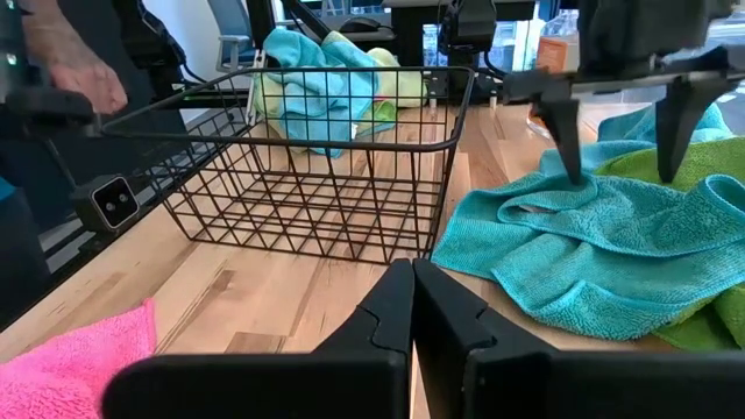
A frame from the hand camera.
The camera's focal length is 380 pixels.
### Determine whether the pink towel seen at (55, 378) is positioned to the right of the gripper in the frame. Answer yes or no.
No.

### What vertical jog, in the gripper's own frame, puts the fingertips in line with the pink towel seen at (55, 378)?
Down: 0.121 m.

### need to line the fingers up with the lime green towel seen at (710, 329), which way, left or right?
Right.

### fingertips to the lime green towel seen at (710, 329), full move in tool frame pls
Right: 0.199 m; down: 0.100 m; forward: 0.100 m.

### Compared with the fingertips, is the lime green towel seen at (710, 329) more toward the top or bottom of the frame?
Bottom.

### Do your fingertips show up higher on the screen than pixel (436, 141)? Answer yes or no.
No.

